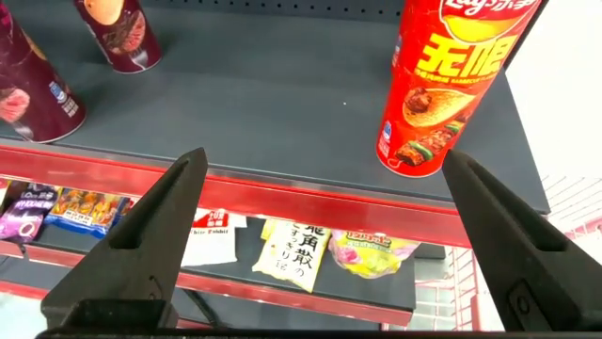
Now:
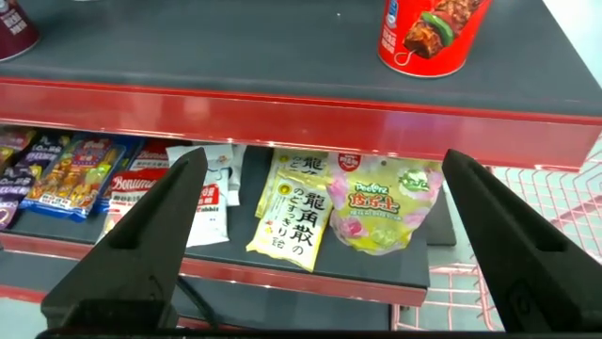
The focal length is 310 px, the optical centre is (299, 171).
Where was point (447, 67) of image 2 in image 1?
[428, 171]
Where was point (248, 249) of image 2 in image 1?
[254, 269]
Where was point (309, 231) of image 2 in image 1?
[310, 255]
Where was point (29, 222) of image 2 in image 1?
[54, 236]
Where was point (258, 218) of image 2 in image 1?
[263, 241]
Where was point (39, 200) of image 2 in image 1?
[63, 215]
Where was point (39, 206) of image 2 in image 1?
[62, 221]
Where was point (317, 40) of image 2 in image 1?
[326, 131]
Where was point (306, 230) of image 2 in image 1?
[306, 254]
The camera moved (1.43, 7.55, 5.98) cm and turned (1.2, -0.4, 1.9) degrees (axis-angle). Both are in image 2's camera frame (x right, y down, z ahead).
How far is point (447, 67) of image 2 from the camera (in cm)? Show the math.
Match in image 1: (428, 171)
Lens distortion: small
Corrected for the turn = (428, 171) rotated by (-1.2, 0.4, -1.9) degrees = (431, 173)
Disparity in y = 173 − 67 = 106 px
Pixels from centre = 173 − 171 = 2 px
Depth = (focal length × move down − pixels from centre × move ahead) / disparity = (310 × 7.55 − 2 × 5.98) / 106 = (2340.5 − 11.96) / 106 = 2328.54 / 106 = 22.0 cm
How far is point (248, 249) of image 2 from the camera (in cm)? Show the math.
Match in image 1: (254, 269)
Lens distortion: small
Corrected for the turn = (254, 269) rotated by (-1.2, 0.4, -1.9) degrees = (259, 278)
Disparity in y = 278 − 249 = 29 px
Pixels from centre = 278 − 171 = 107 px
Depth = (focal length × move down − pixels from centre × move ahead) / disparity = (310 × 7.55 − 107 × 5.98) / 29 = (2340.5 − 639.86) / 29 = 1700.64 / 29 = 58.6 cm
